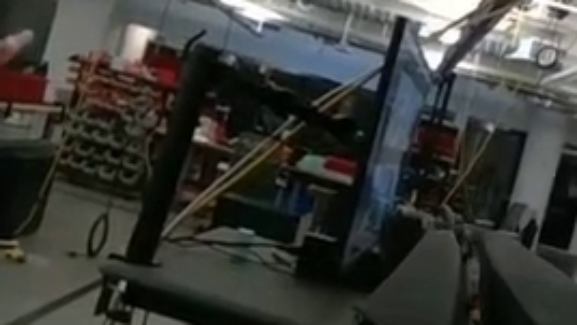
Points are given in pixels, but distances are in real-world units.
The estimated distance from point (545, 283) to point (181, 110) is 1.18m.
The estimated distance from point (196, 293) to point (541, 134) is 4.22m.
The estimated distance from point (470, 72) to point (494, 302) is 5.14m.
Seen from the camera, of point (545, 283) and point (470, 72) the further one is point (470, 72).
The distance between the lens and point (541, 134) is 4.89m.
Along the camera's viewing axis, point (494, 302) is 0.09m out.
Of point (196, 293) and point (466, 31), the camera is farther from point (466, 31).
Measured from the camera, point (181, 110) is 1.24m away.
